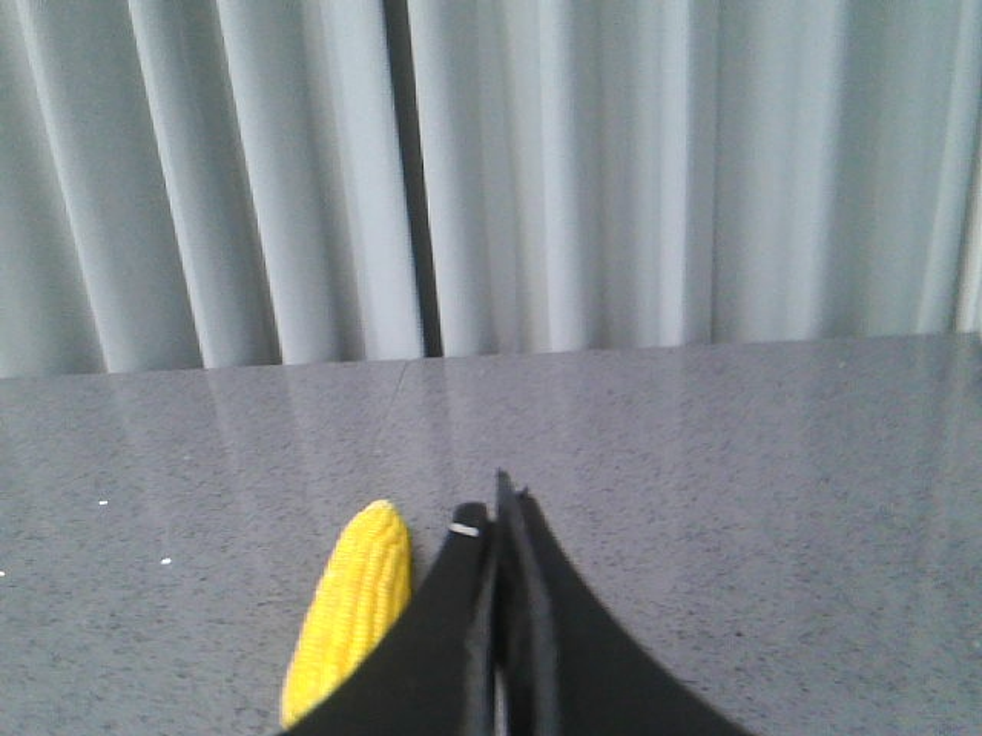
* **gripper approach offset of the corn near (x=355, y=606):** 20 centimetres
* **the corn near (x=355, y=606) left-right offset relative to the gripper:** 7 centimetres left
* **the corn near (x=355, y=606) above/below tool axis (wrist cam):** 18 centimetres down
